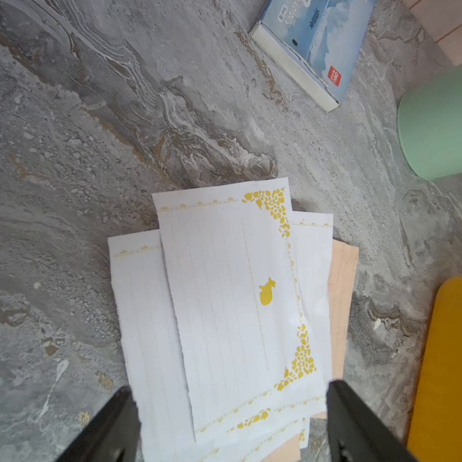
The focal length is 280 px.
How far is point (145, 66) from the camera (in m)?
0.189
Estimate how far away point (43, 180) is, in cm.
15.6
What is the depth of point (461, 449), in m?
0.223
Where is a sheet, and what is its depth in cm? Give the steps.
Location: (255, 381)
Edges: (220, 186), (263, 433)
Apparent size = sqrt((263 - 220)**2 + (433 - 186)**2) = 251 px
Physical size ~ 16.2 cm
Distance = focal length * physical size / apparent size = 280 * 16.2 / 251 = 18.1 cm
